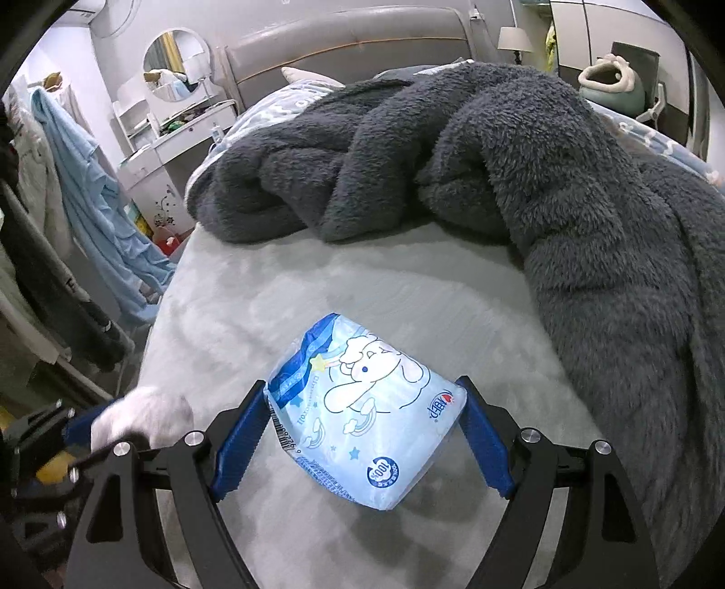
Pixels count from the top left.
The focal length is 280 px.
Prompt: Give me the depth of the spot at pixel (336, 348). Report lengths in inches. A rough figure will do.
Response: 5

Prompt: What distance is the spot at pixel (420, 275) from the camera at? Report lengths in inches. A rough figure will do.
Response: 9

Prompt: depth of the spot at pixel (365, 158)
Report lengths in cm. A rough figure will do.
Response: 22

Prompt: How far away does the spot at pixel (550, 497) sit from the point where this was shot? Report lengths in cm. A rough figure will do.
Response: 4

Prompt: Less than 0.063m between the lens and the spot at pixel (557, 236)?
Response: No.

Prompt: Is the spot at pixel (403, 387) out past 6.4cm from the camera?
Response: Yes.

